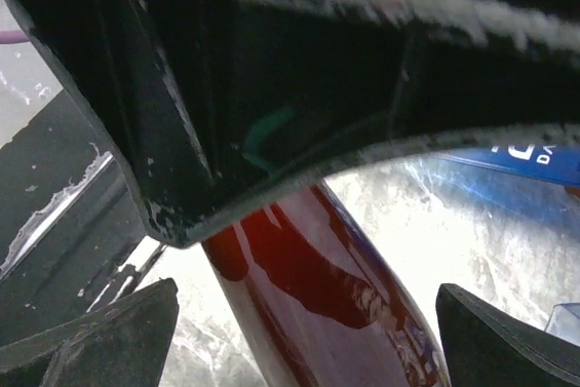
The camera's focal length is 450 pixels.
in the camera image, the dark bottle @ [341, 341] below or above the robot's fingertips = below
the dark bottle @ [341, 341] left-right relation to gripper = right
